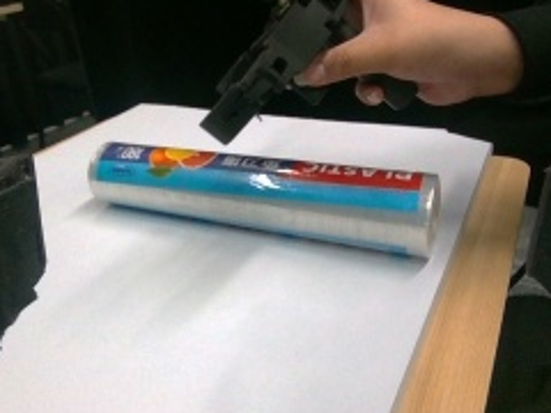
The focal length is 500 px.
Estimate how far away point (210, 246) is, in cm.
40.5
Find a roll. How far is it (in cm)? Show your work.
Pixel: (262, 186)
Edge pixels: (258, 227), (266, 156)
Apparent size = √((266 - 258)² + (227 - 156)²) = 71 px
True size ≈ 5.6 cm
Distance from the camera = focal length · true size / apparent size = 500 · 5.6 / 71 = 39.4 cm
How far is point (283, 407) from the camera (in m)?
0.261
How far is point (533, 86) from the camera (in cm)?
32.0
